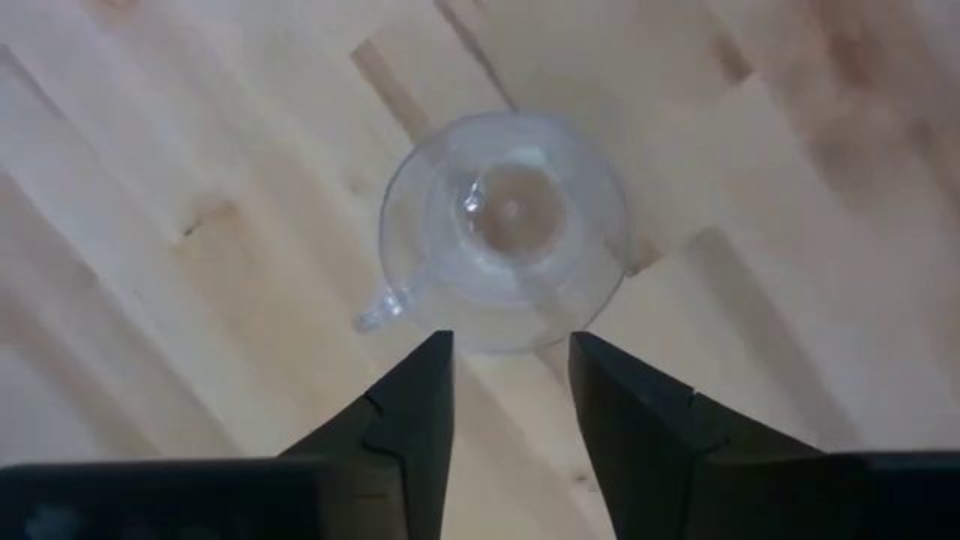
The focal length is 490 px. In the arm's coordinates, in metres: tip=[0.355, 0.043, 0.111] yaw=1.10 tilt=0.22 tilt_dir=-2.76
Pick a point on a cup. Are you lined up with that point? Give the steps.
Cup: at (504, 227)
Spot straight below the gripper: (544, 254)
Offset right in the picture ~ -0.018 m
Offset up in the picture ~ 0.012 m
Picture right, in the arm's axes = (cos(yaw), sin(yaw)) = (cos(1.10), sin(1.10)) = (0.454, 0.891)
Picture up, in the arm's axes = (-sin(yaw), cos(yaw)) = (-0.891, 0.454)
Move = offset right * picture right + offset up * picture up = -0.018 * (0.454, 0.891) + 0.012 * (-0.891, 0.454) = (-0.019, -0.011) m
Target = tip + move = (0.355, 0.043) + (-0.019, -0.011) = (0.336, 0.032) m
Length of the move = sqrt((-0.019)**2 + (-0.011)**2) = 0.022 m
Lined up (within 0.02 m)? 0.022 >= 0.02, so no
